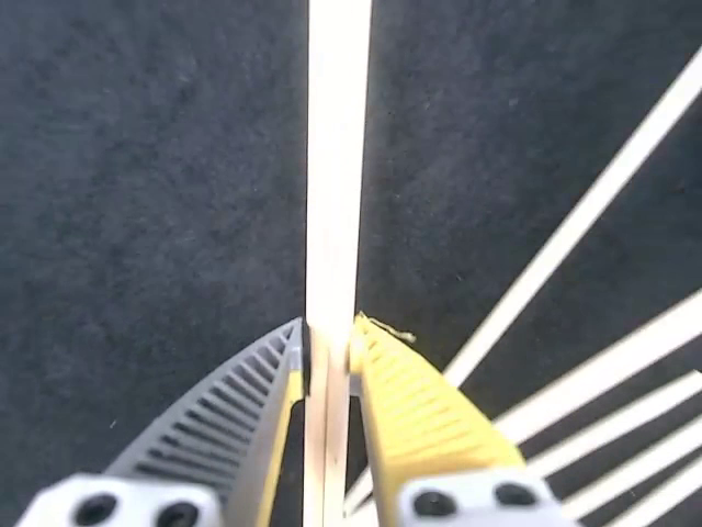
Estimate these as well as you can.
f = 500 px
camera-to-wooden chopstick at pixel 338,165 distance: 0.118 meters.
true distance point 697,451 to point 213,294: 0.184 meters.
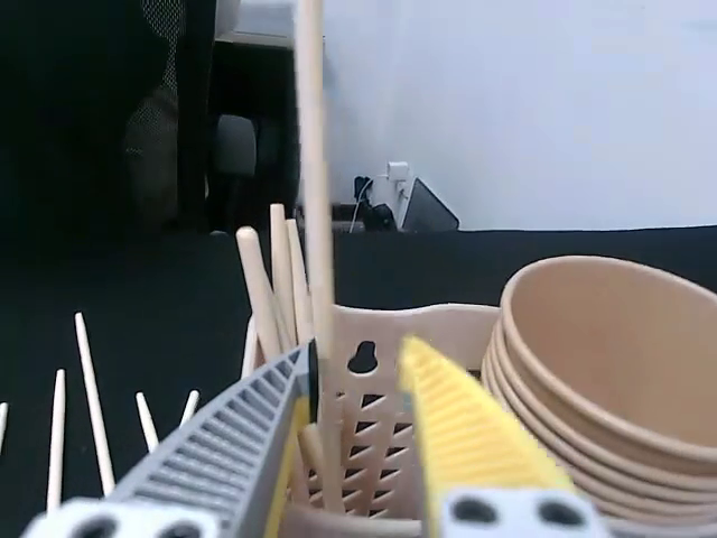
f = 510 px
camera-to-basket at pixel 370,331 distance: 0.176 meters.
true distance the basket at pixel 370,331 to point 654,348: 0.092 meters.
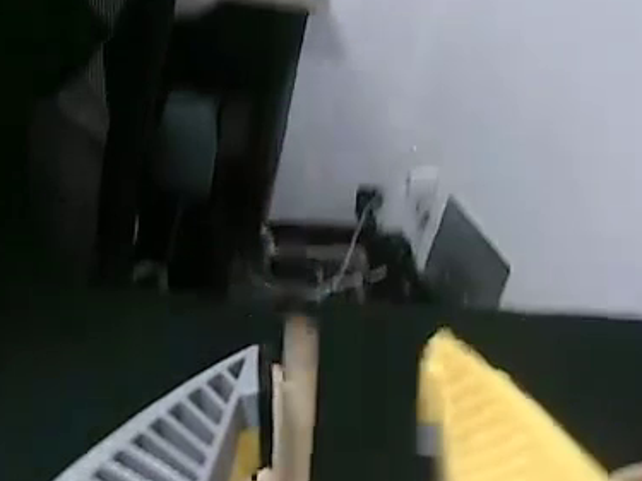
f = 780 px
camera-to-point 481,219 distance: 1.338 meters.
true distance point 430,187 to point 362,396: 1.057 meters.
